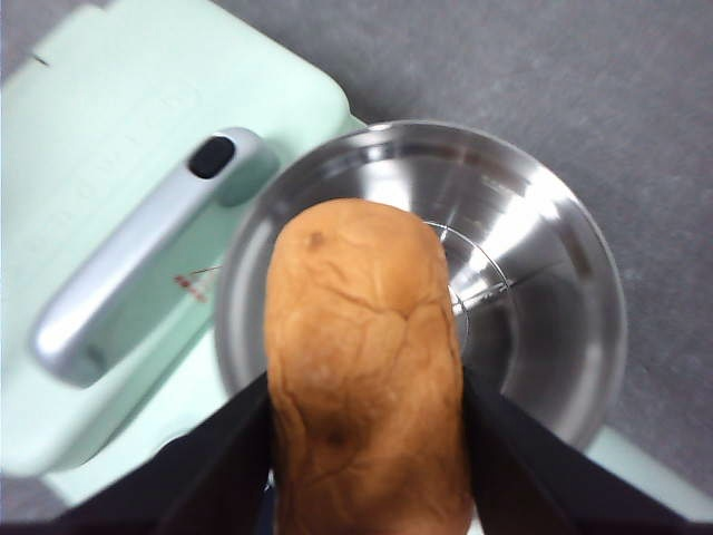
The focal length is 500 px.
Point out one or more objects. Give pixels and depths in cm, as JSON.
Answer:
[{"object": "potato", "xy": [367, 369], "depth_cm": 10.3}]

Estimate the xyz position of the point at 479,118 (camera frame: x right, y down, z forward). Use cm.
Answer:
(8.4, -10.9, 37.2)

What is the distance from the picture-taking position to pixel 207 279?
25.0cm

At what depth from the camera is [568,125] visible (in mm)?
368

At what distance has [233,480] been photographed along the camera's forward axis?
0.293ft

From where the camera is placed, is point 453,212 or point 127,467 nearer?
point 453,212

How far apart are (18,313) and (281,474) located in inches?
7.99

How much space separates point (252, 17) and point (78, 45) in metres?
0.15

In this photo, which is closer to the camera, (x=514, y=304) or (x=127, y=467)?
(x=514, y=304)

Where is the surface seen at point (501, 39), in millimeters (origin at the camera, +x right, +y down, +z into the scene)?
(105, -175, 391)

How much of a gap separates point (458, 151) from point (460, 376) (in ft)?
0.41

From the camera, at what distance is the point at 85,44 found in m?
0.29

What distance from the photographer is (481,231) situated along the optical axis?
226mm

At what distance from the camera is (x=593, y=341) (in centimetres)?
19.3

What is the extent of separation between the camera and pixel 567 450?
8.4 centimetres

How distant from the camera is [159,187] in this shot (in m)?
0.22

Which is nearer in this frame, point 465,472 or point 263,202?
point 465,472

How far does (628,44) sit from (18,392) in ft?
1.50
